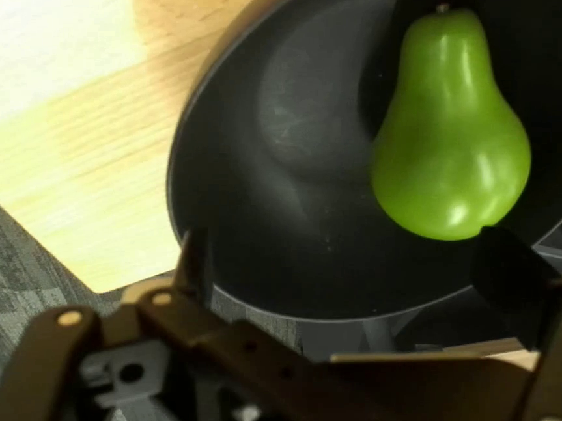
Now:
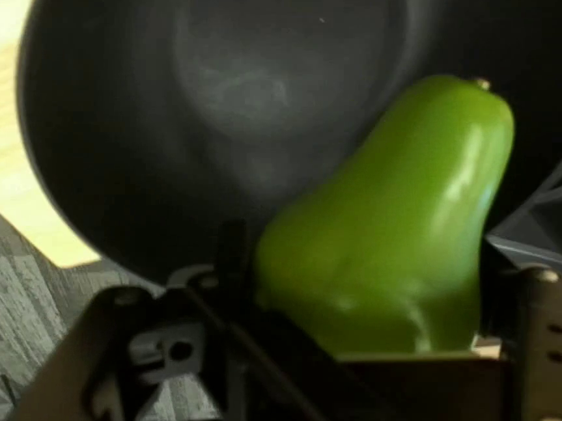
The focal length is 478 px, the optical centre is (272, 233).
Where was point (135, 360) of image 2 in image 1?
on the gripper
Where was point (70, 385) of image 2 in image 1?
on the gripper
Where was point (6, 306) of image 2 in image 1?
hidden
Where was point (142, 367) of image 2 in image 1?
on the gripper
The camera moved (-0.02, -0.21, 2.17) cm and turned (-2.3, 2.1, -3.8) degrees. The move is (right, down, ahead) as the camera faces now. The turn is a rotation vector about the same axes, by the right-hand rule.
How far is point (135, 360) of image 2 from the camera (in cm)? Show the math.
In image 1: it moves with the camera, so can't triangulate
Estimated depth ≈ 10.5 cm
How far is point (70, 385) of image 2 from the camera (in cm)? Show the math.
In image 1: it moves with the camera, so can't triangulate
Estimated depth ≈ 8.6 cm
